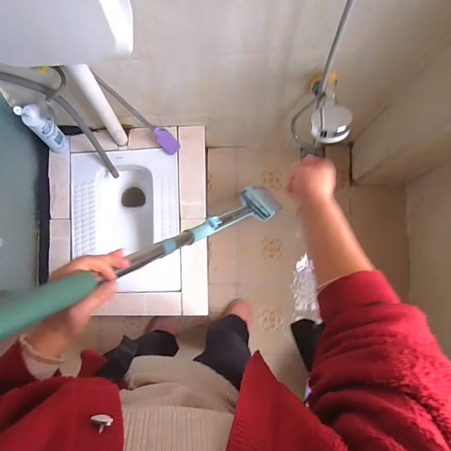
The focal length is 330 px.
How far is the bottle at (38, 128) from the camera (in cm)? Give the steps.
Edges: (18, 106), (66, 152)
Real size ≈ 23.4 cm
Apparent size = √((66 - 18)² + (152 - 106)²) = 66 px
Depth = focal length × real size / apparent size = 330 × 23.4 / 66 = 117.0 cm
